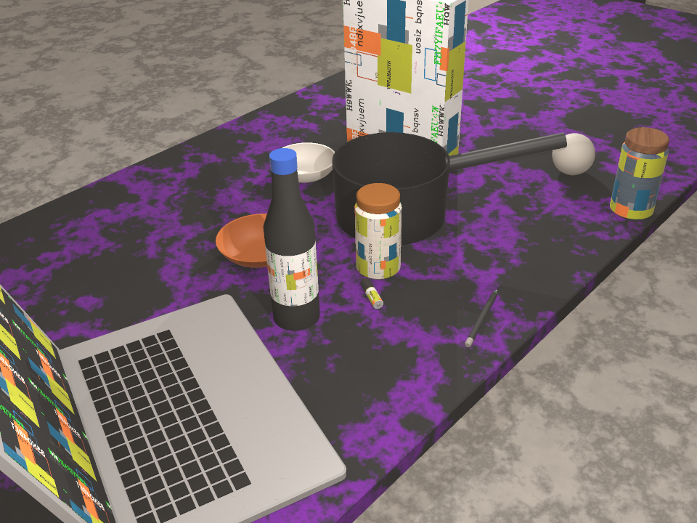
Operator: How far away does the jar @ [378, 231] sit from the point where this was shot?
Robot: 0.978 m.
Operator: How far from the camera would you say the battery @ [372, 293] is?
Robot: 0.985 m.
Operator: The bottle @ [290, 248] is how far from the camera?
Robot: 0.877 m.
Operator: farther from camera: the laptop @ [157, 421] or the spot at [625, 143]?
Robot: The spot at [625, 143].
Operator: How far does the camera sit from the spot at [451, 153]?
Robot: 1.248 m.
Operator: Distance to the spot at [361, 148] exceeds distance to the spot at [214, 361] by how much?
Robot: 0.278 m.
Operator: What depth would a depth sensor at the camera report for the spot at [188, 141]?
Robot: 1.371 m.
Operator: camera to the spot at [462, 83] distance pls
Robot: 1.195 m.
